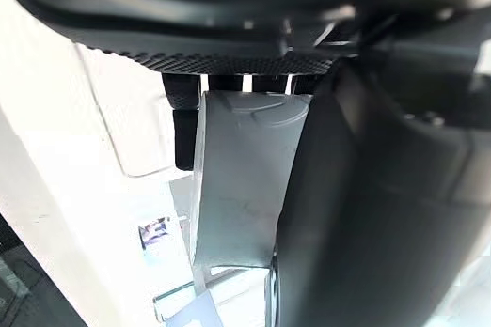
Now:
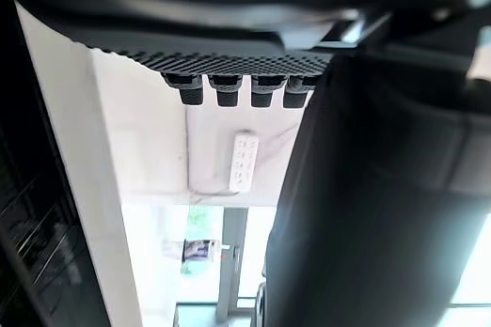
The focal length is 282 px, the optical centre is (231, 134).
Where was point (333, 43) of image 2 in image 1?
on the gripper
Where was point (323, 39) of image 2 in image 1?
on the gripper
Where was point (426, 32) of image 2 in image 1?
on the gripper
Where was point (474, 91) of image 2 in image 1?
on the gripper
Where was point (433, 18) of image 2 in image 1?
on the gripper
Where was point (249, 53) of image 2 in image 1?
on the gripper
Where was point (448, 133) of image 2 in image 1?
on the gripper
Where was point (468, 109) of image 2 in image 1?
on the gripper
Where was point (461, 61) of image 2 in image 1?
on the gripper
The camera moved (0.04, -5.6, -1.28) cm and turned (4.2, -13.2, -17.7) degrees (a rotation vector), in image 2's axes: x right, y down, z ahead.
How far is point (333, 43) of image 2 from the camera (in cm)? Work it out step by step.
Same point in image 1: it moves with the camera, so can't triangulate
Depth by eye ≈ 5.5 cm
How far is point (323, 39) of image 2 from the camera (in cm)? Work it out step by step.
Same point in image 1: it moves with the camera, so can't triangulate
Depth by eye ≈ 5.4 cm
